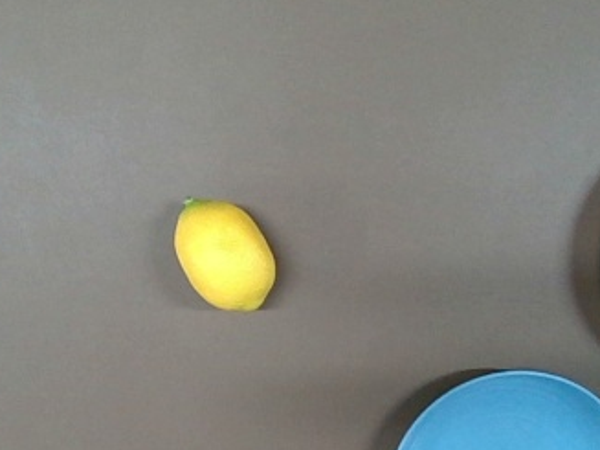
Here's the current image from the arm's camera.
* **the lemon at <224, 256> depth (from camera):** 0.491 meters.
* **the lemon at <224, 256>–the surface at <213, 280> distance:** 0.019 meters.
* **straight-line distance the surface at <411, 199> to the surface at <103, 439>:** 0.306 meters.
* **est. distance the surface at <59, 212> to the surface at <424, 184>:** 0.279 meters.
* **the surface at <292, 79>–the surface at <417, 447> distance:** 0.299 meters.
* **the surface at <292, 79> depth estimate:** 0.550 meters.
